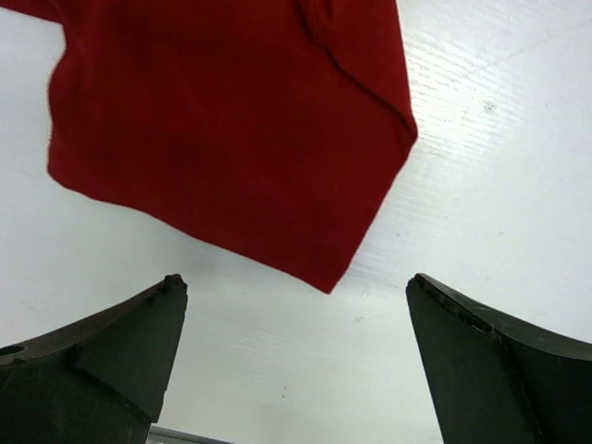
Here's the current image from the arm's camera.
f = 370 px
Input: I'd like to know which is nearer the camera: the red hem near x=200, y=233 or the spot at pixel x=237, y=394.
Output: The red hem near x=200, y=233.
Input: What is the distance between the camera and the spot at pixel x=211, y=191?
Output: 0.209 meters.
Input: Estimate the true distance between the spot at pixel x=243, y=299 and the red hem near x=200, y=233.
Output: 0.053 meters.
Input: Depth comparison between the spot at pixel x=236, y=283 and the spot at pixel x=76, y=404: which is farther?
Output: The spot at pixel x=236, y=283.
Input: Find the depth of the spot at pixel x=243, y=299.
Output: 0.239 meters.
